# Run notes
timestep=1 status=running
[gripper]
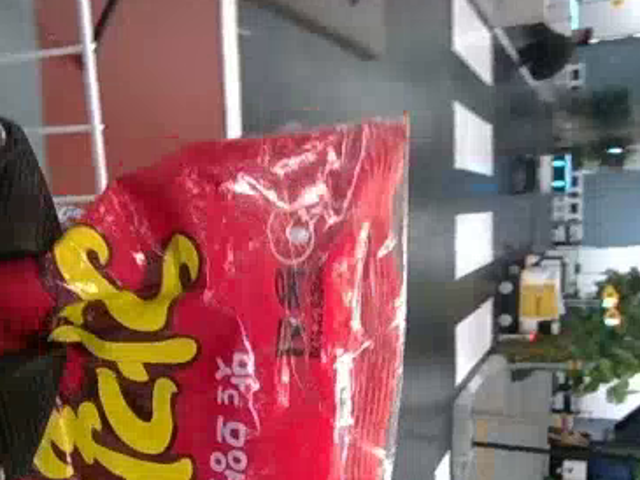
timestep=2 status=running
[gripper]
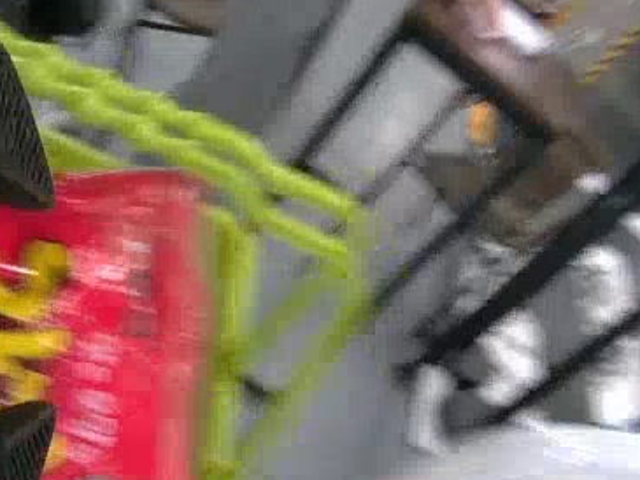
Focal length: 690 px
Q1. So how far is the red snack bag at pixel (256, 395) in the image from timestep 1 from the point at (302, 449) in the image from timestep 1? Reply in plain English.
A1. approx 0.020 m

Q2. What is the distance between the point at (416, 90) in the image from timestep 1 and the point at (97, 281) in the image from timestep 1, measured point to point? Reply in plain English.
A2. Roughly 4.619 m.

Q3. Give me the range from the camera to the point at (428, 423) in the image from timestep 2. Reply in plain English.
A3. The point at (428, 423) in the image from timestep 2 sits about 2.065 m away.

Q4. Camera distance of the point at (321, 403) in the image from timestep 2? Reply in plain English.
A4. I'd say 1.902 m.

